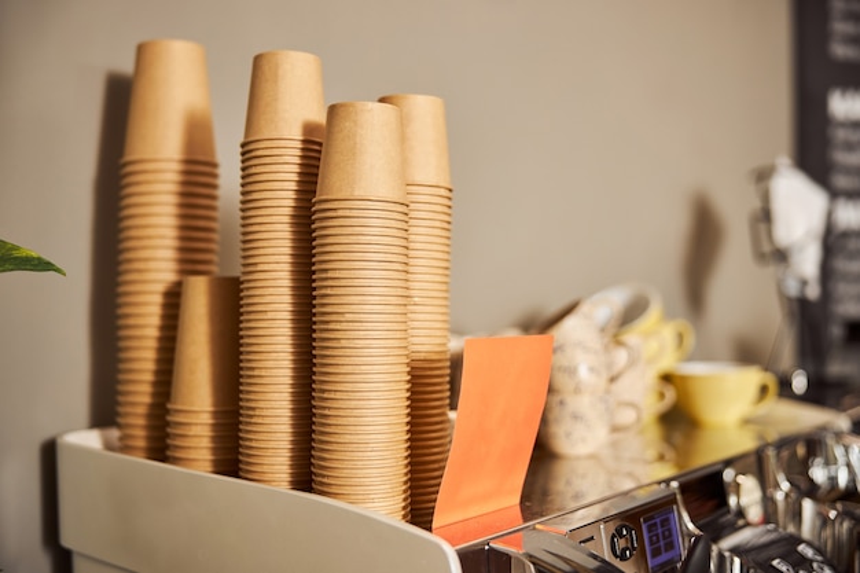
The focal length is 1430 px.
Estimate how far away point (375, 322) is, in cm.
105.4
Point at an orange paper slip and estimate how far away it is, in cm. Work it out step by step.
Pixel: (493, 426)
Edges: (466, 518), (522, 335)
Size in pixels = √((522 − 466)² + (518 − 335)²) = 191 px
Real size ≈ 14.7 cm
Depth = focal length × real size ÷ size in pixels = 1430 × 14.7 ÷ 191 = 110.1 cm
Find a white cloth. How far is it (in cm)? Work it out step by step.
Pixel: (798, 227)
Edges: (790, 160), (807, 298)
Size in pixels = √((807 − 790)² + (298 − 160)²) = 139 px
Real size ≈ 19.9 cm
Depth = focal length × real size ÷ size in pixels = 1430 × 19.9 ÷ 139 = 204.7 cm
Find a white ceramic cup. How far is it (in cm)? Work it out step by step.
Pixel: (581, 422)
Edges: (539, 430), (638, 410)
Size in pixels = √((638 − 539)² + (430 − 410)²) = 101 px
Real size ≈ 9.6 cm
Depth = focal length × real size ÷ size in pixels = 1430 × 9.6 ÷ 101 = 135.9 cm
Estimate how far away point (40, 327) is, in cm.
123.0
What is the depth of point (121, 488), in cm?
116.0
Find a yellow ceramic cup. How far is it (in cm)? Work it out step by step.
Pixel: (721, 390)
Edges: (675, 389), (778, 393)
Size in pixels = √((778 − 675)² + (393 − 389)²) = 103 px
Real size ≈ 11.7 cm
Depth = focal length × real size ÷ size in pixels = 1430 × 11.7 ÷ 103 = 162.4 cm
